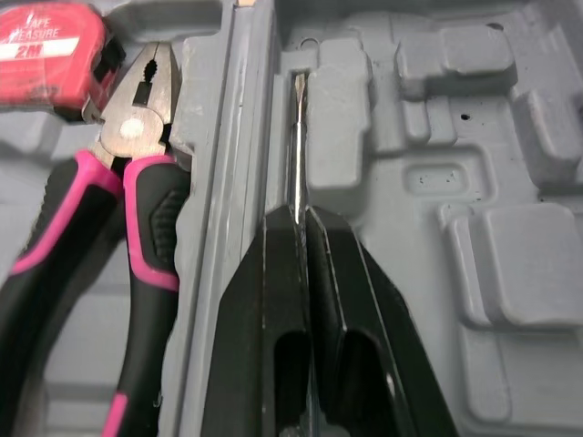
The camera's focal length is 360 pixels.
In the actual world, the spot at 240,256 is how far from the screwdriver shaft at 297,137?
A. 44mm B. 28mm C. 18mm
A
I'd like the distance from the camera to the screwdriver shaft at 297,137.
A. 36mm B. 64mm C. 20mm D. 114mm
D
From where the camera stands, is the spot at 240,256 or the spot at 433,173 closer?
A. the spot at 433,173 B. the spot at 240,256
B
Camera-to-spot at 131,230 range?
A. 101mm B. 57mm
A
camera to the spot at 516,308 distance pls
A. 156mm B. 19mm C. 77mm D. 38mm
C
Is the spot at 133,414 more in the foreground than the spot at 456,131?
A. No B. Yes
B
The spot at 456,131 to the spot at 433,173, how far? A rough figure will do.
17mm
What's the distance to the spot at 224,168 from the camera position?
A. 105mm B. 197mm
A
